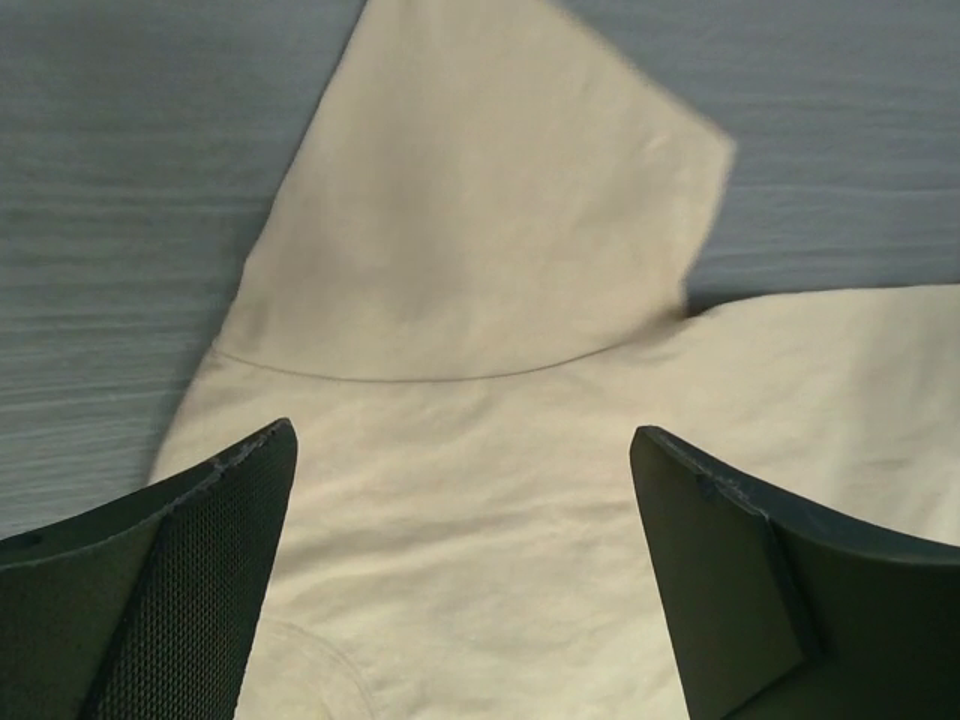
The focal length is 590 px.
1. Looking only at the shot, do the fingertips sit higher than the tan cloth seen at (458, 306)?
no
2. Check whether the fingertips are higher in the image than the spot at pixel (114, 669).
yes
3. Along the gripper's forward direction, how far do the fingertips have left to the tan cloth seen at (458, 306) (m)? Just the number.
0.108
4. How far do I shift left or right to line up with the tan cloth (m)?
0.006 to the left
